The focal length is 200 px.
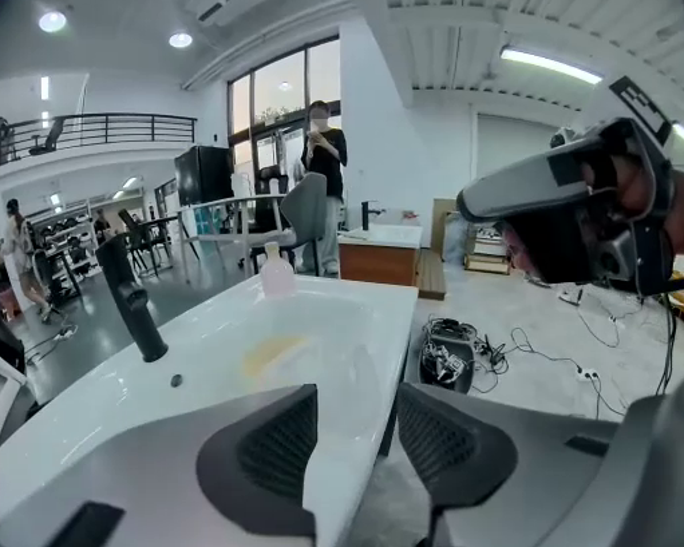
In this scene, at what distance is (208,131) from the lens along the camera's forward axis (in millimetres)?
4563

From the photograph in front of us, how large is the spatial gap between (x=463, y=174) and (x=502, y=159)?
778 millimetres

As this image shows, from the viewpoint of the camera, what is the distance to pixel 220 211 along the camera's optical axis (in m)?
4.776

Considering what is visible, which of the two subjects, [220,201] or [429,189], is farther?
[429,189]

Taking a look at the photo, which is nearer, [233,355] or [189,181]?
[233,355]

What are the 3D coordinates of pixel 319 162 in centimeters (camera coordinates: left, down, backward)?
(20.5, -97.1, -165.3)

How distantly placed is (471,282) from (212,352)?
2.701 meters

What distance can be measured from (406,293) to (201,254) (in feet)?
12.270

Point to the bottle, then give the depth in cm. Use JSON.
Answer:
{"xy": [277, 276], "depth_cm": 43.7}

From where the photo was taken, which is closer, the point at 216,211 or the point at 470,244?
the point at 470,244

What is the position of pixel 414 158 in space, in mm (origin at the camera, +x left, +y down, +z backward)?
(-1243, -2047, -3186)

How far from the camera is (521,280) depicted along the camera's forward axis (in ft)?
7.318

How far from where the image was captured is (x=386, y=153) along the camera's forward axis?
3332mm

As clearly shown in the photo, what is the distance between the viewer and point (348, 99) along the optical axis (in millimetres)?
3198

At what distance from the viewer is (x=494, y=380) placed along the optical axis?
0.929 metres

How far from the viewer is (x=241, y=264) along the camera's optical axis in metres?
2.278

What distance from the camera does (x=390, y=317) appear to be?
1.061 feet

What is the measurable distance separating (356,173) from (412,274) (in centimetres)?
333.0
